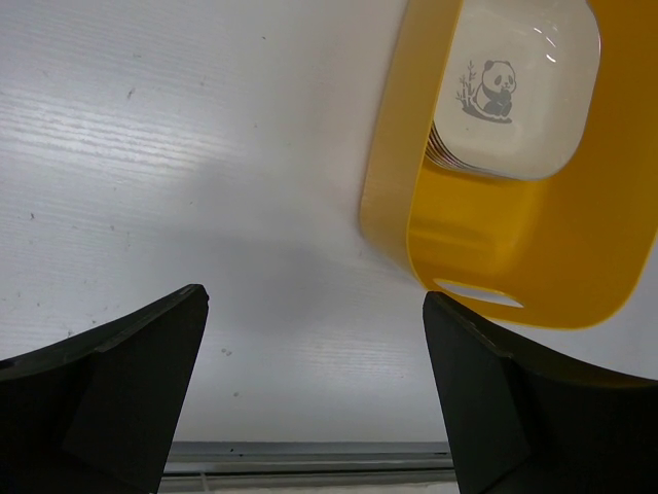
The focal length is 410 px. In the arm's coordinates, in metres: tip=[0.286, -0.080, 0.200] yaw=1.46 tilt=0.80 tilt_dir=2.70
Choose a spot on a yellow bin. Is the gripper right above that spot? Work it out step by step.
Yellow bin: pixel (556, 247)
Where the gripper would land: (248, 239)
Error right in the image ≈ 0.270 m
Error up in the image ≈ -0.010 m
Image right, in the arm's axes = (cos(yaw), sin(yaw)) = (cos(1.46), sin(1.46)) = (0.111, 0.994)
Image up, in the arm's axes = (-sin(yaw), cos(yaw)) = (-0.994, 0.111)
Move = error right · image right + error up · image up = 0.270 · (0.111, 0.994) + (-0.010) · (-0.994, 0.111) = (0.040, 0.267) m
Goal = tip + move = (0.286, -0.080) + (0.040, 0.267) = (0.326, 0.187) m
Distance to move = √(0.040² + 0.267²) = 0.270 m
Lined up (within 0.02 m)? 0.270 ≥ 0.02, so no
